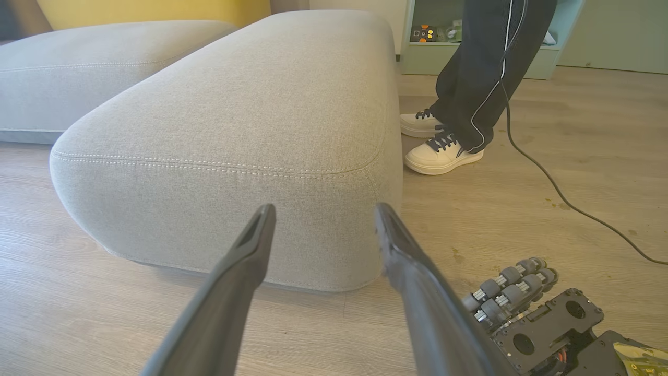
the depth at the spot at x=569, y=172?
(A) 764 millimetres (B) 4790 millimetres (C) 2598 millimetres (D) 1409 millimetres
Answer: A
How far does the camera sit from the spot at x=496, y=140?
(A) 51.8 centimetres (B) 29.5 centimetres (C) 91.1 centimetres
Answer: C
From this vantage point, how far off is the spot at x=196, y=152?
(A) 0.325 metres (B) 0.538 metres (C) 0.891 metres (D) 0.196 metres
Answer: A
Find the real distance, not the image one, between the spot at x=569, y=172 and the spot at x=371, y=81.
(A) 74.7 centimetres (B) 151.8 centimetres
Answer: A
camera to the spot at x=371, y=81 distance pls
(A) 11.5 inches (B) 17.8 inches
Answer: B
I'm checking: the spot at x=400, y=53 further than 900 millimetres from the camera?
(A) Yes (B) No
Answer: A
